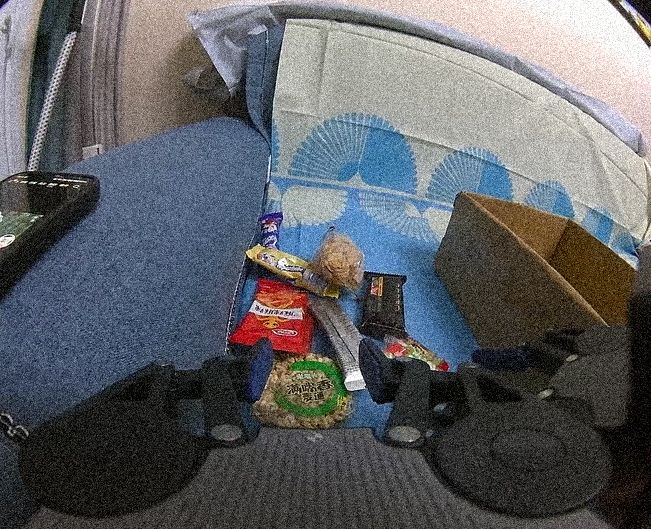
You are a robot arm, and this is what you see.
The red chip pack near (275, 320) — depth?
28.6 centimeters
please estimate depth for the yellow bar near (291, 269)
35.9 centimeters
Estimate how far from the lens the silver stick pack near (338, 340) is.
26.5 centimeters
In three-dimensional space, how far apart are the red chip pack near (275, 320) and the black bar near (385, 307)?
12.3 centimeters
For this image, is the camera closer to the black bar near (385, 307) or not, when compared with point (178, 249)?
No
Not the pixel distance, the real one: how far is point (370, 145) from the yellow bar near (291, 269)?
37.6 centimeters
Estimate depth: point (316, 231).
50.8 centimeters
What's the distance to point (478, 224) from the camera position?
33.7 centimeters
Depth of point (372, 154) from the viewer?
59.7 centimeters
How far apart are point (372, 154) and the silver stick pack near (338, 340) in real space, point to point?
46.3 centimeters
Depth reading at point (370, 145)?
58.9 centimeters
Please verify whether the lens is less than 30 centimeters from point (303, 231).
No
